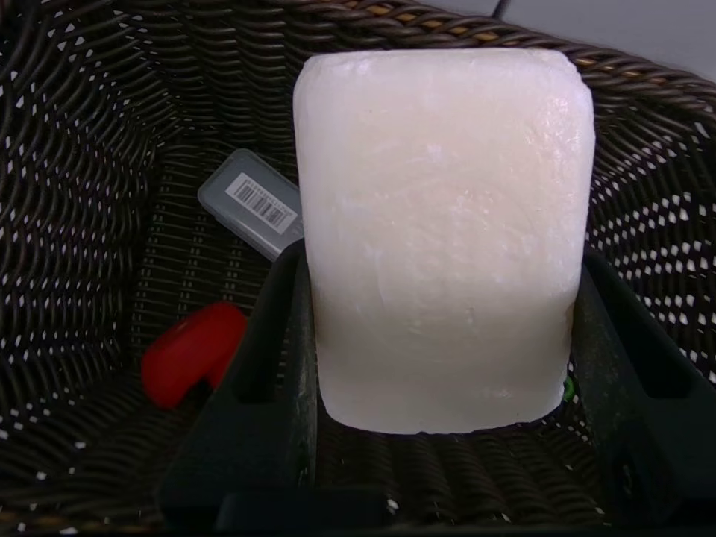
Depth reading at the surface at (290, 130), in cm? approx. 25.7 cm
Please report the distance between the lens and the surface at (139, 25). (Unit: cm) approx. 20.3 cm
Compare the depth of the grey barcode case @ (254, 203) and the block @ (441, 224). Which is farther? the grey barcode case
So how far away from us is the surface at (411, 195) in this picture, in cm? approx. 9.3 cm
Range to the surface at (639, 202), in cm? approx. 22.9 cm
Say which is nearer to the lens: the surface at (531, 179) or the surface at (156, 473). the surface at (531, 179)
